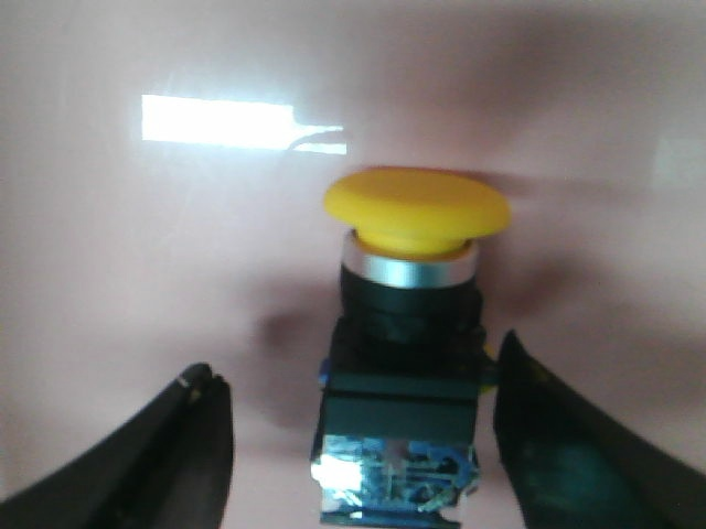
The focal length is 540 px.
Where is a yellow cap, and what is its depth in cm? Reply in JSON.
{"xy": [410, 214], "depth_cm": 10.0}
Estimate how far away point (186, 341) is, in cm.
14.5
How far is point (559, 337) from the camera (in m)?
0.14
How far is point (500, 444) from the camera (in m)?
0.11
